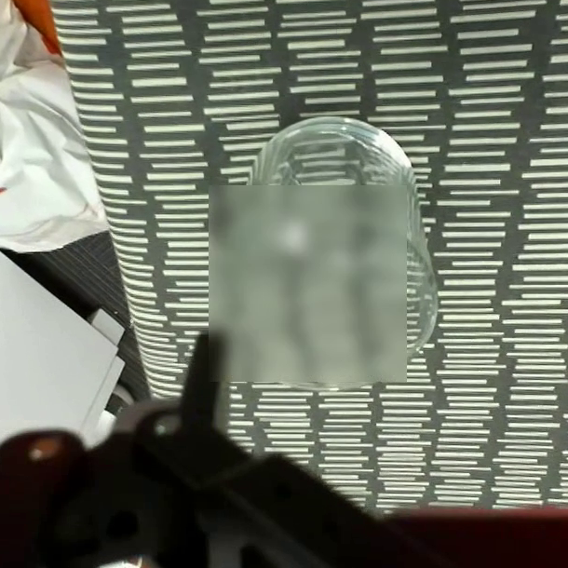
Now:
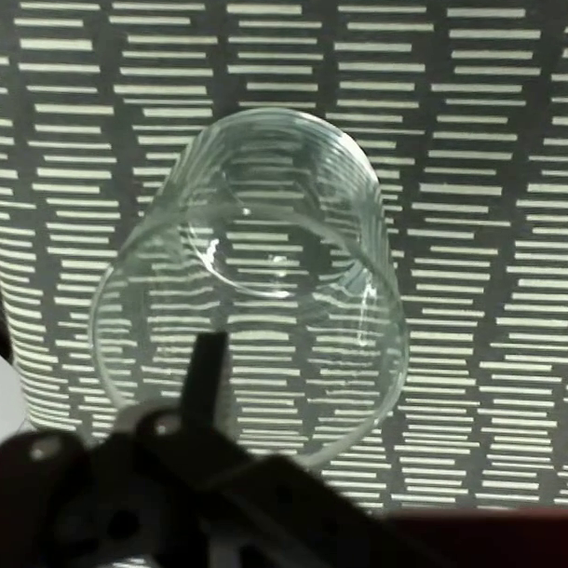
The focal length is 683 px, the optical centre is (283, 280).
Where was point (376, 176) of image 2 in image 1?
[410, 163]
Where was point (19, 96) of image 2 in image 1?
[131, 120]
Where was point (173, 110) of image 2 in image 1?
[249, 123]
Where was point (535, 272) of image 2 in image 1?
[542, 228]
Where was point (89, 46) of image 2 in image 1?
[184, 81]
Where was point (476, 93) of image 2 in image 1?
[484, 94]
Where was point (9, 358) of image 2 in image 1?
[88, 319]
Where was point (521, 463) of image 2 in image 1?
[541, 379]
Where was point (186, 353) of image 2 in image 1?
[267, 307]
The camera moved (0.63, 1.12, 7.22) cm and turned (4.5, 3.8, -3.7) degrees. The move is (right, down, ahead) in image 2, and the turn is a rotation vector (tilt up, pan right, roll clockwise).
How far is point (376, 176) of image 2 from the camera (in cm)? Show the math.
Match in image 1: (410, 163)
Lens distortion: small
Without the rotation = (410, 163) rotated by (-4.5, -3.8, 3.7) degrees = (368, 225)
Parallax in y = 225 - 176 = 49 px
Pixels from centre = 225 - 280 = -55 px
Depth = (focal length * move down - pixels from centre * move ahead) / parallax = (683 * 1.12 - (-55) * 7.22) / 49 = (764.96 - (-397.1)) / 49 = 1162.06 / 49 = 23.7 cm
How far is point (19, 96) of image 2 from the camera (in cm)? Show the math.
Match in image 1: (131, 120)
Lens distortion: small
Without the rotation = (131, 120) rotated by (-4.5, -3.8, 3.7) degrees = (95, 163)
Parallax in x = 95 - 19 = 76 px
Pixels from centre = 95 - 283 = -188 px
Depth = (focal length * move right - pixels from centre * move ahead) / parallax = (683 * 0.63 - (-188) * 7.22) / 76 = (430.29 - (-1357.36)) / 76 = 1787.65 / 76 = 23.5 cm
